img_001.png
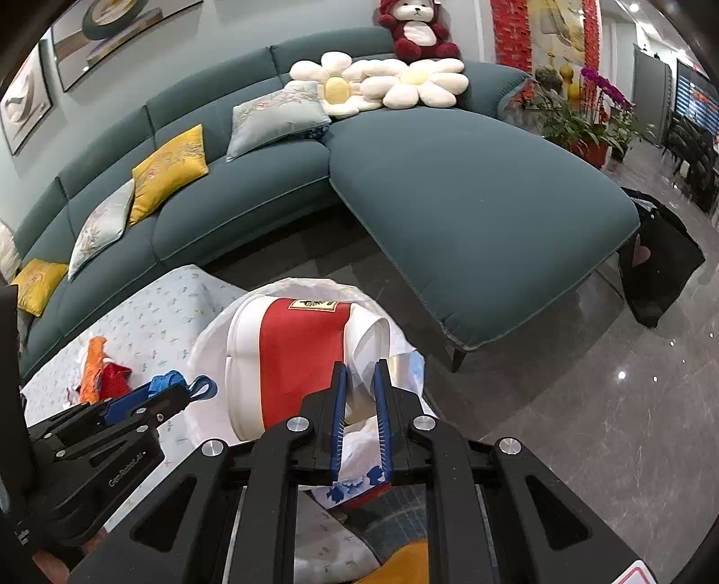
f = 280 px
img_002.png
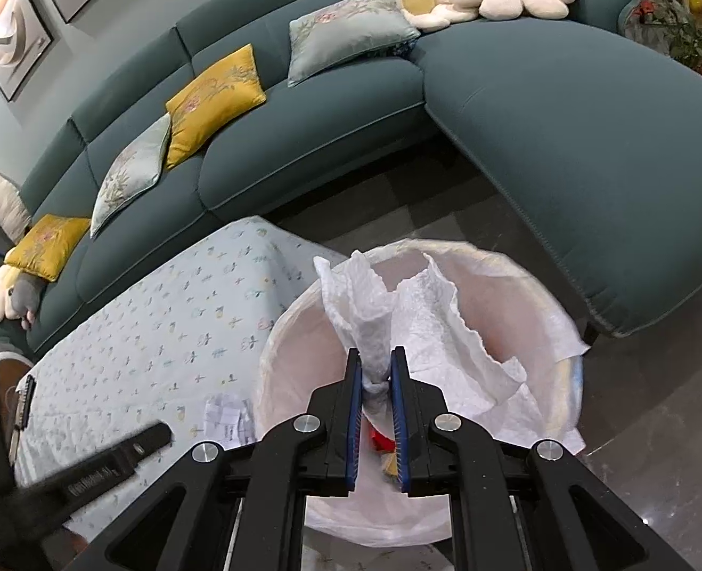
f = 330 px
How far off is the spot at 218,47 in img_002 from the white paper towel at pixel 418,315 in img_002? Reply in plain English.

The distance separating the white paper towel at pixel 418,315 in img_002 and the spot at 218,47 in img_002 is roughly 1452 mm.

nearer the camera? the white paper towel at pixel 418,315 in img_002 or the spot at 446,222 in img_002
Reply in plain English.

Of the spot at 446,222 in img_002 and the white paper towel at pixel 418,315 in img_002, the one nearer the lens is the white paper towel at pixel 418,315 in img_002.

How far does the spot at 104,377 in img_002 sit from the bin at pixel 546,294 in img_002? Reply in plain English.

The real-world distance between the bin at pixel 546,294 in img_002 and the spot at 104,377 in img_002 is approximately 633 mm.

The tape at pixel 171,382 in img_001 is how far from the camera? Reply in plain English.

The image puts the tape at pixel 171,382 in img_001 at a depth of 158 mm.

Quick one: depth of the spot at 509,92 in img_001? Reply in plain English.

From the lens, the spot at 509,92 in img_001 is about 835 mm away.

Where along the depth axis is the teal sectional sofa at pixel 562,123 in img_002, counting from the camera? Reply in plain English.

The teal sectional sofa at pixel 562,123 in img_002 has a depth from the camera of 402 mm.

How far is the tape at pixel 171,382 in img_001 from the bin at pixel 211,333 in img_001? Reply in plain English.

The estimated distance from the bin at pixel 211,333 in img_001 to the tape at pixel 171,382 in img_001 is 171 mm.

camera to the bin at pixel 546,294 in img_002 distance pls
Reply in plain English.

The bin at pixel 546,294 in img_002 sits 220 mm from the camera.

